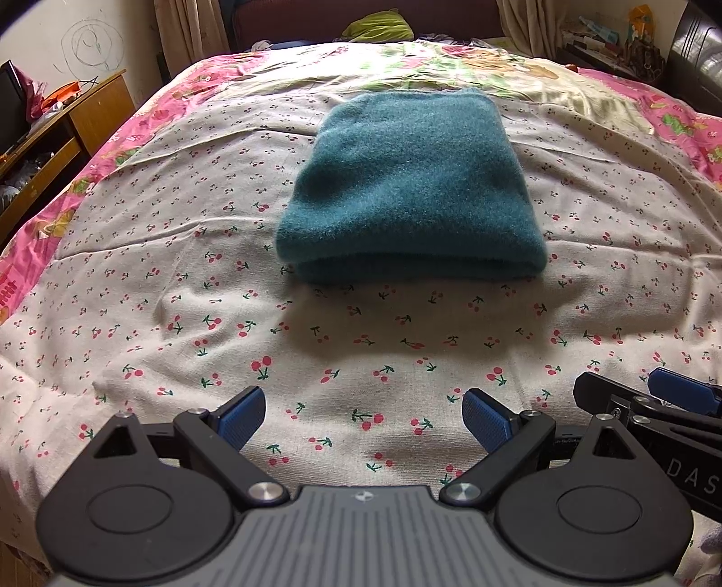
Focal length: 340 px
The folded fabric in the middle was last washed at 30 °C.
Input: Can you tell how far the teal garment near (408,189) is from the camera, in millimetres? No need to be exact.
Output: around 243 mm
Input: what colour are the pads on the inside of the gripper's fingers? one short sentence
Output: The pads are dark blue.
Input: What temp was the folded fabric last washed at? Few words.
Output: At 30 °C
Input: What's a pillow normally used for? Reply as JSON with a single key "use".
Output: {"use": "resting the head on while lying down"}
Input: depth from camera for the point at (334,90)
Use millimetres. No need to be exact.
Output: around 515 mm
Input: Between the point at (460,384) and the point at (459,320), which is further from where the shot was taken?
Output: the point at (459,320)
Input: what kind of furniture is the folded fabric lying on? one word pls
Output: Bed
